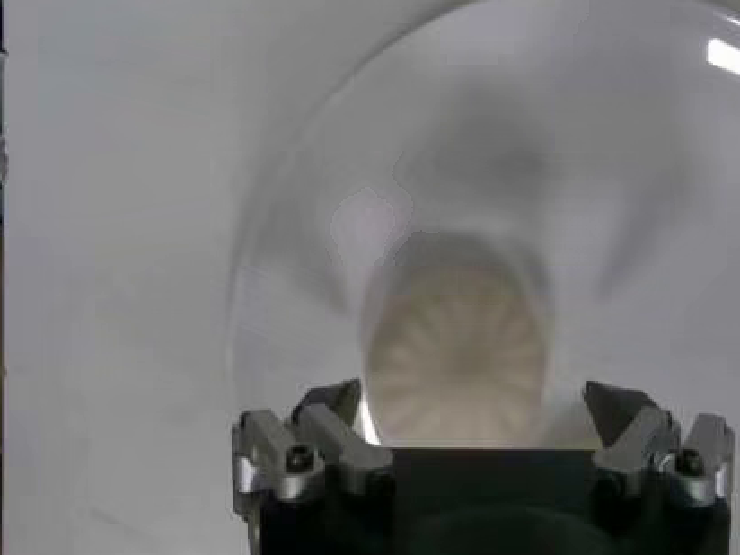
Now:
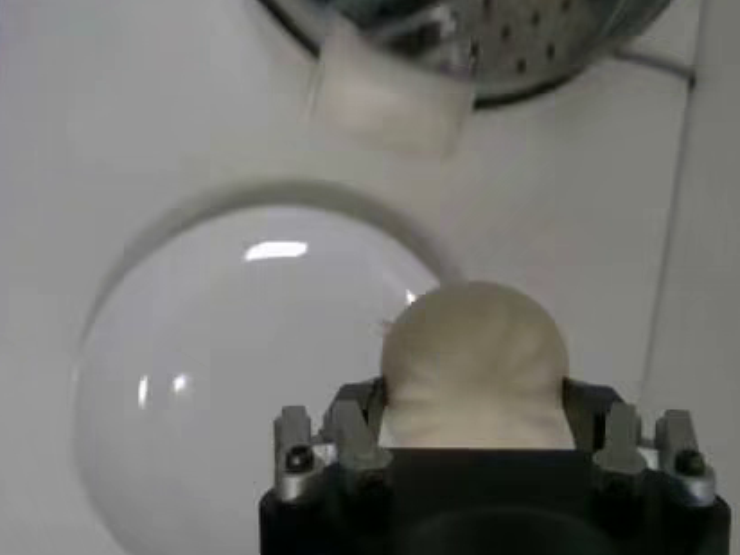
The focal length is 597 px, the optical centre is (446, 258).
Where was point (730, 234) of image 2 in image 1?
out of view
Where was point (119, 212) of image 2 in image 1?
[262, 59]
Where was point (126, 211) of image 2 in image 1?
[273, 54]
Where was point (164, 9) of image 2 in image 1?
out of view
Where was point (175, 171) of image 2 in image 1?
out of view
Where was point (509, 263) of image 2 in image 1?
out of view
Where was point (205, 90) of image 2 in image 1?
out of view
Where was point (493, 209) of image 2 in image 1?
out of view
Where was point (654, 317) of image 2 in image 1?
out of view
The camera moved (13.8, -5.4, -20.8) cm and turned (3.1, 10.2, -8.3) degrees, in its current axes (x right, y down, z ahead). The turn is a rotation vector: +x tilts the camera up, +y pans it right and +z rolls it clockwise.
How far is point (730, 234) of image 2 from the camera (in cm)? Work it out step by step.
In image 1: out of view, so can't triangulate
Depth ≈ 52.1 cm
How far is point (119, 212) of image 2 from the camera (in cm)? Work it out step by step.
In image 1: (262, 59)
Lens distortion: small
Without the rotation = (262, 59) rotated by (-3.1, -10.2, 8.3) degrees = (174, 48)
Parallax in y = 48 - 212 = -164 px
Pixels from centre = 48 - 258 = -210 px
Depth = (focal length × move down - pixels from centre × move ahead) / parallax = (597 × (-5.4) - (-210) × (-20.8)) / (-164) = (-3223.8 - 4368) / (-164) = -7591.8 / (-164) = 46.3 cm
